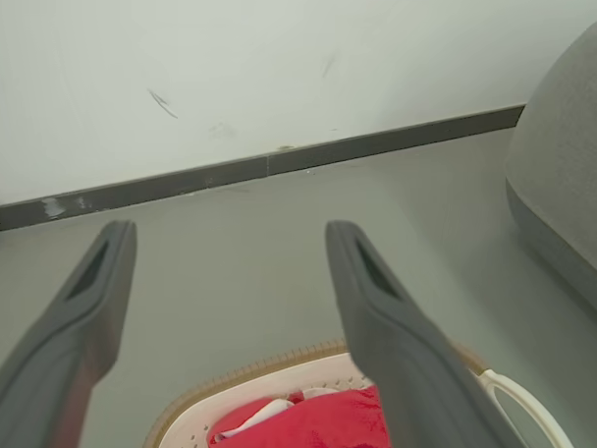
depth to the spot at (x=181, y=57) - 65.7 cm
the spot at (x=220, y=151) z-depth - 78.7 cm
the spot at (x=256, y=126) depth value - 77.7 cm
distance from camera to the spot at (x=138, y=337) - 60.8 cm
